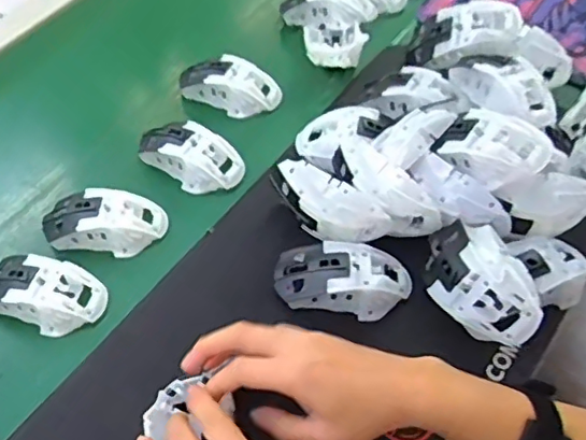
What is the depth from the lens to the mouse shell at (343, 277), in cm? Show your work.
Edges: (274, 267), (411, 291)
True size parallel to the image plane ≈ 11.9 cm
Size in the image = √((411 − 274)² + (291 − 267)²) = 139 px
Focal length ≈ 600 px
Depth = focal length × true size / size in the image = 600 × 11.9 / 139 = 51.4 cm
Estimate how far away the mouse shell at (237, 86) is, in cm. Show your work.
Edges: (186, 69), (277, 107)
True size parallel to the image plane ≈ 11.0 cm
Size in the image = √((277 − 186)² + (107 − 69)²) = 99 px
Depth = focal length × true size / size in the image = 600 × 11.0 / 99 = 66.7 cm
